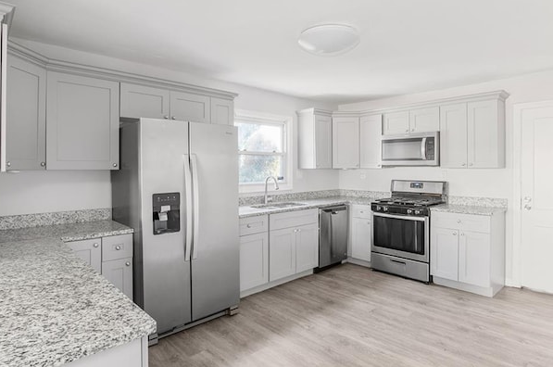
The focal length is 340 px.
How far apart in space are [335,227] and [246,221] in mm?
1548

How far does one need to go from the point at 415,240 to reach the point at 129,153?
3.27 m

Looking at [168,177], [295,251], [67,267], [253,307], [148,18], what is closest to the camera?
[67,267]

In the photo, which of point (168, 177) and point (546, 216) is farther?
point (546, 216)

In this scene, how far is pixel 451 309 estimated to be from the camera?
10.9 feet

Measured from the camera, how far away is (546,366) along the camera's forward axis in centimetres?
235

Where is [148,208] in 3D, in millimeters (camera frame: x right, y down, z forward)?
(-989, 197, 2649)

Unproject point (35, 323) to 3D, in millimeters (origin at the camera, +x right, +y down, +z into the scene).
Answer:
(-757, 441, 1083)

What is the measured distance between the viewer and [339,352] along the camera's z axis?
2.55 m

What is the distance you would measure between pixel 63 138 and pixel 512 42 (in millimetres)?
3678

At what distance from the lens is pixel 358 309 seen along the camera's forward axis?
3329 millimetres

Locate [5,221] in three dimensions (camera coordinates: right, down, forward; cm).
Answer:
(-210, 29, 265)

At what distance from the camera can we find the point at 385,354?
2.51 meters

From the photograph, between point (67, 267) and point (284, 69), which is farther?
point (284, 69)

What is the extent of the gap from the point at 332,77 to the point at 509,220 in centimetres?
264

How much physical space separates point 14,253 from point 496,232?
170 inches

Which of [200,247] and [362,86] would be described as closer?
[200,247]

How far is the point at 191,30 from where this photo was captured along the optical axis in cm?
252

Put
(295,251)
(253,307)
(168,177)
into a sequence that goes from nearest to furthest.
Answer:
1. (168,177)
2. (253,307)
3. (295,251)

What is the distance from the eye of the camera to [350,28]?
2.38 meters

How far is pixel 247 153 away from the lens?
4.32 meters

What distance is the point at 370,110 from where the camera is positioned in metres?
4.86

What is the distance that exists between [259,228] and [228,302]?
0.84 meters
